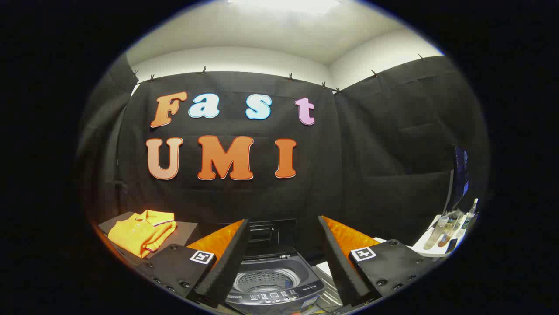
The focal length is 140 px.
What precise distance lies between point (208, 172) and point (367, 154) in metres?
1.213

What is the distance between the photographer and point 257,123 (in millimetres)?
1013

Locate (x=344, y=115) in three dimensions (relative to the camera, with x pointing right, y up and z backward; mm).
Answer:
(617, 550, -1260)

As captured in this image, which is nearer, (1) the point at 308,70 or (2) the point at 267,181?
(2) the point at 267,181

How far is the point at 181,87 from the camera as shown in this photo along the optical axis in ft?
2.655

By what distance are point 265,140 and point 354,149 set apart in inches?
30.48

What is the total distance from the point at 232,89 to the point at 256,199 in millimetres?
999

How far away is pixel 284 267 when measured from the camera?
0.490 metres

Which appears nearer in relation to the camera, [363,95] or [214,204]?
[214,204]

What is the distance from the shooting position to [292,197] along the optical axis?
105.6 centimetres

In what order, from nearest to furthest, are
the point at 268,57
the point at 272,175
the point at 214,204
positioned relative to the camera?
the point at 214,204 < the point at 272,175 < the point at 268,57

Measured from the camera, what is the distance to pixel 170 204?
0.736 m

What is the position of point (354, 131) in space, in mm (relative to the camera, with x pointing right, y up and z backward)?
(654, 338, -1158)

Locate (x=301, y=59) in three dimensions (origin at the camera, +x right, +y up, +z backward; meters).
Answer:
(0.315, 1.972, -1.743)

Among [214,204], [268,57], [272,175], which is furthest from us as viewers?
[268,57]

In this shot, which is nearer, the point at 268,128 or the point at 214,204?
the point at 214,204

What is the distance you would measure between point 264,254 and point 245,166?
64.1 cm

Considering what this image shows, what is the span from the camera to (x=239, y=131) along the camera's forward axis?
955 mm

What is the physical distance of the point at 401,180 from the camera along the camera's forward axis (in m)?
0.753

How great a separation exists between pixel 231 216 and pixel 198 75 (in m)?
1.379

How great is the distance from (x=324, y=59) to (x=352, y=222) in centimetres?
277.7

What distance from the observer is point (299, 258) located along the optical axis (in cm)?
52.2

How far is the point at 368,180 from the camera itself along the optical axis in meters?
1.003
